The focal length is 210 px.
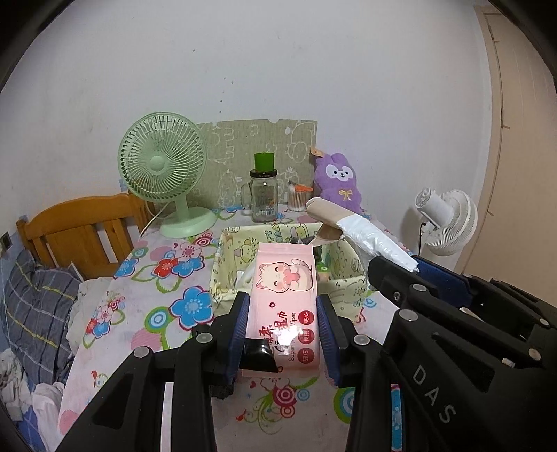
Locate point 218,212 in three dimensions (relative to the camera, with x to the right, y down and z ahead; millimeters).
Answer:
(-196, -97, 654)

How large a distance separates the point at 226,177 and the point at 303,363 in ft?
2.097

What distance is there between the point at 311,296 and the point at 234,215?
553 millimetres

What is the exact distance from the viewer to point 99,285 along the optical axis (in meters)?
0.454

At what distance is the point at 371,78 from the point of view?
52.6 centimetres

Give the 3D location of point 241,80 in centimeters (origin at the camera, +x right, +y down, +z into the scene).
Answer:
(-11.6, -48.1, 49.3)

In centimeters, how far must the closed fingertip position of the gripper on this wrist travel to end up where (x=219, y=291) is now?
11.6

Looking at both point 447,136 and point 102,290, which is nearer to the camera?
point 102,290

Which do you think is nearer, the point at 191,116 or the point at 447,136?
the point at 191,116

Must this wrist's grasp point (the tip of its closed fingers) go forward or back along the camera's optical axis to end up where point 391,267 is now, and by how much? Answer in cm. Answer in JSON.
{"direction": "back", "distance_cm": 2.5}

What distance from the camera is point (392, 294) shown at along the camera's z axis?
0.094m

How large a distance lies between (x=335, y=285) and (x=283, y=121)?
54.8 cm

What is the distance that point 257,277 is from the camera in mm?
130

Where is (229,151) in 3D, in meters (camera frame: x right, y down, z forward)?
(-0.160, -0.283, 0.606)

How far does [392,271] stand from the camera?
0.104 metres

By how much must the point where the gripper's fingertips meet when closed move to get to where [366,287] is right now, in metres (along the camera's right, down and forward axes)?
(0.107, 0.021, 0.119)

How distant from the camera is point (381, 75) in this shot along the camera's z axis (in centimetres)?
52.2

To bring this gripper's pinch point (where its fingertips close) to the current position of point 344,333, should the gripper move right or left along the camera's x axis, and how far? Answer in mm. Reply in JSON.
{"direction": "right", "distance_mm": 26}

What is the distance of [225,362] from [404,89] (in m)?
0.925

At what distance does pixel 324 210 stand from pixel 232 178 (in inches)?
22.27

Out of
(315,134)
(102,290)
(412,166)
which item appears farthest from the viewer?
(412,166)

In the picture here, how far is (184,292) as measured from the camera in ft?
1.150

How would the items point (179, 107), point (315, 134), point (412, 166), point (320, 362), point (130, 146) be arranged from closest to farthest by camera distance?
point (320, 362) → point (130, 146) → point (179, 107) → point (315, 134) → point (412, 166)

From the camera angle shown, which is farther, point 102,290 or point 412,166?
point 412,166

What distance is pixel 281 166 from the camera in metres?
0.659

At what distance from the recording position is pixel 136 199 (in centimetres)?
56.7

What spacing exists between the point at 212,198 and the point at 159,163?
299 mm
